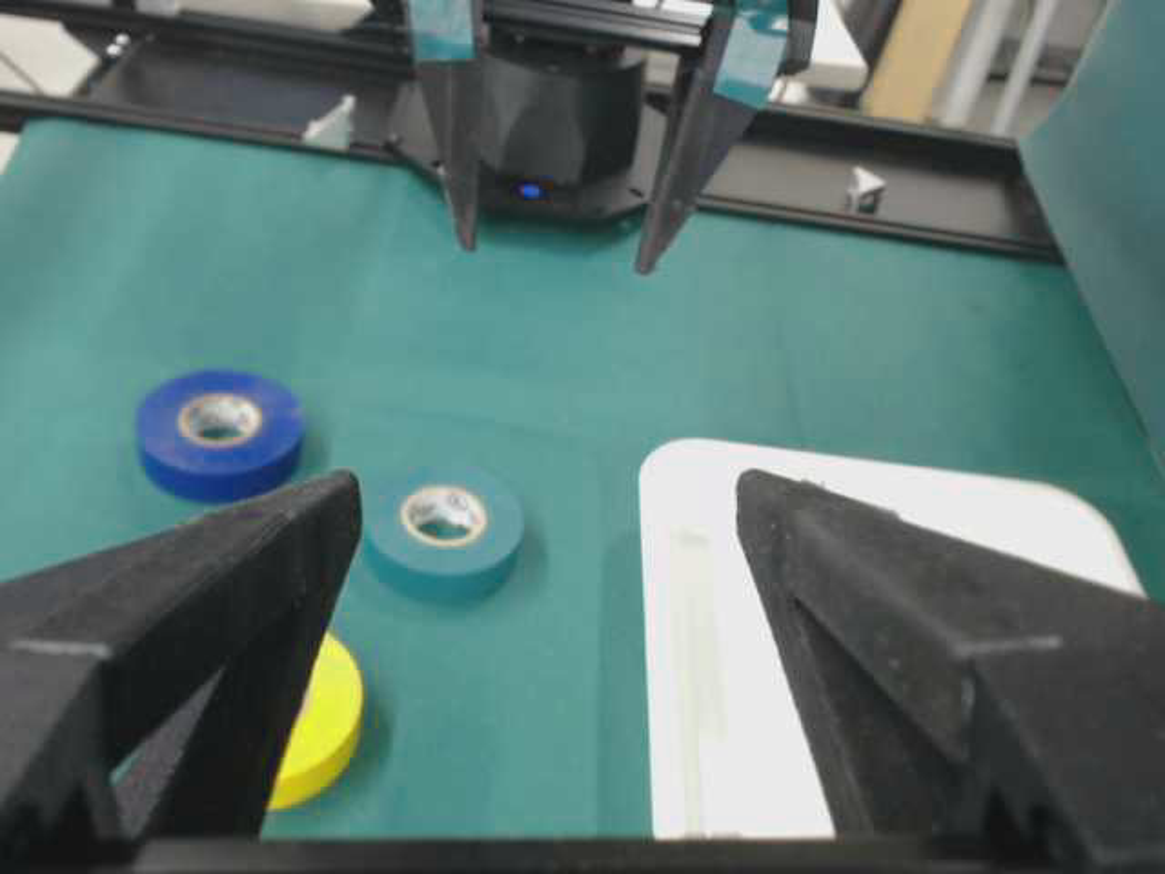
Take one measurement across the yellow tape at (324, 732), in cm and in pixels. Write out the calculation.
Actual size ~ 5.3 cm
Edges: (303, 799), (351, 658)
Size in the image = sqrt((351 - 303)**2 + (799 - 658)**2) = 149 px
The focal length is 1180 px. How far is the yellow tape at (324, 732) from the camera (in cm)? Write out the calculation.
Depth = focal length * actual size / size in the image = 1180 * 5.3 / 149 = 42.0 cm
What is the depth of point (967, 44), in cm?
218.7
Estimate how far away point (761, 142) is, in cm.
84.8
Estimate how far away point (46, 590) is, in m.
0.101
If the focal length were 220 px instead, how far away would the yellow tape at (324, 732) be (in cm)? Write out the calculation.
Depth = focal length * actual size / size in the image = 220 * 5.3 / 149 = 7.8 cm
